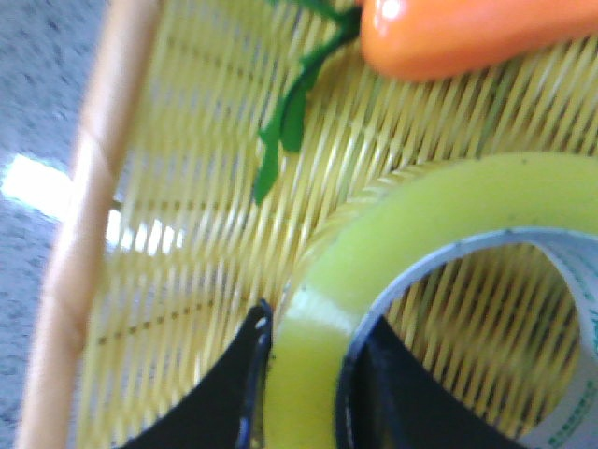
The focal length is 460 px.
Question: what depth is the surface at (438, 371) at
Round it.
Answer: 19 centimeters.

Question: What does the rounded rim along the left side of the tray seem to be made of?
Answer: Wood or bamboo

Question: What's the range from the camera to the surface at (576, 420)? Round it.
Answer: 14 centimeters.

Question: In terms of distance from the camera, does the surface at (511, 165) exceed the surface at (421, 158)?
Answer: No.

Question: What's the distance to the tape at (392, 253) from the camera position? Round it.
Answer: 9 centimeters.

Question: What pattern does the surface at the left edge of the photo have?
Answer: Small speckles

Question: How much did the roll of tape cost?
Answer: Can't tell from the photo.

